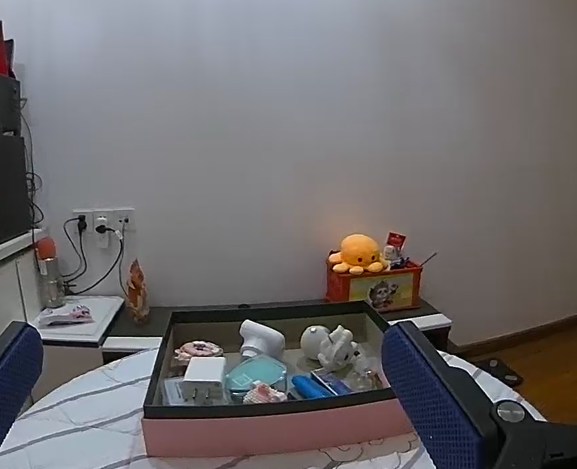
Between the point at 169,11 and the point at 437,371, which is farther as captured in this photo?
the point at 169,11

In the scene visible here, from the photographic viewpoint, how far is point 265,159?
153.0 cm

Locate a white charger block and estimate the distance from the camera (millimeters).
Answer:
[203, 377], 377 millimeters

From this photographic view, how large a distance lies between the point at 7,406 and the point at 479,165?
1.914 m

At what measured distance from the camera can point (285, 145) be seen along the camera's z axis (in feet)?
5.038

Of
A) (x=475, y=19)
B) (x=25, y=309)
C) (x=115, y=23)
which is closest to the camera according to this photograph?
(x=25, y=309)

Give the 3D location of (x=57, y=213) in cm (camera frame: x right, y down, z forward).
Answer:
(-89.4, -7.5, 141.8)

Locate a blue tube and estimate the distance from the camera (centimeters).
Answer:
[309,387], 42.7 centimeters

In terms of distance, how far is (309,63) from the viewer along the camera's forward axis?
4.912ft

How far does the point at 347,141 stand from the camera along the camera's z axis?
5.171ft

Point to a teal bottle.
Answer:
[257,377]

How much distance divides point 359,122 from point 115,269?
3.669 ft

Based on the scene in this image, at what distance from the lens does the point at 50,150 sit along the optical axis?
136.9cm

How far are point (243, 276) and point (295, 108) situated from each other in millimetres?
676

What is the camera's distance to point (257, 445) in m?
0.343

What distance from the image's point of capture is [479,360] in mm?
1788

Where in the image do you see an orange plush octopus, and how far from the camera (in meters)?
(359, 252), 1.440 meters

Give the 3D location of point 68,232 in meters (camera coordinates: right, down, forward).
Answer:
(-0.843, 0.001, 1.425)

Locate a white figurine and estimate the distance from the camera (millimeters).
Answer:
[336,345], 485 millimeters

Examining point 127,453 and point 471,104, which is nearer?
point 127,453

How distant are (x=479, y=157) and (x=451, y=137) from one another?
0.177 metres

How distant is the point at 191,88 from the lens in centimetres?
143.3
